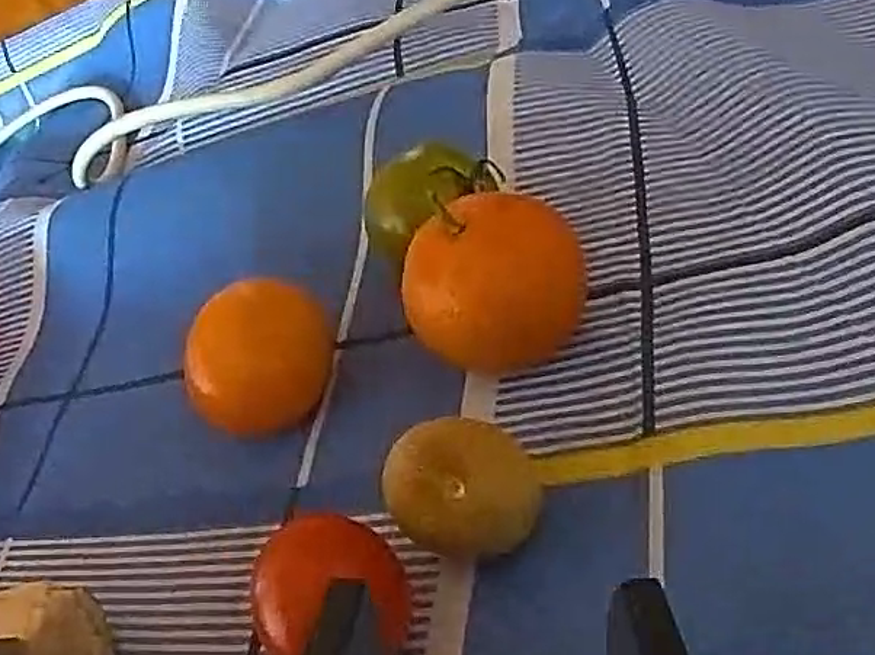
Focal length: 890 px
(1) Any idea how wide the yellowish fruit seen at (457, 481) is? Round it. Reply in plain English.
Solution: The span of the yellowish fruit seen at (457, 481) from edge to edge is 3 cm.
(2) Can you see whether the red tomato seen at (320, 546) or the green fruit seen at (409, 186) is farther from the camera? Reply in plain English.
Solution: Comparing the green fruit seen at (409, 186) and the red tomato seen at (320, 546), the more distant object is the green fruit.
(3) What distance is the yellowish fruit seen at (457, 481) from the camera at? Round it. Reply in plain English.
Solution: The depth of the yellowish fruit seen at (457, 481) is 15 cm.
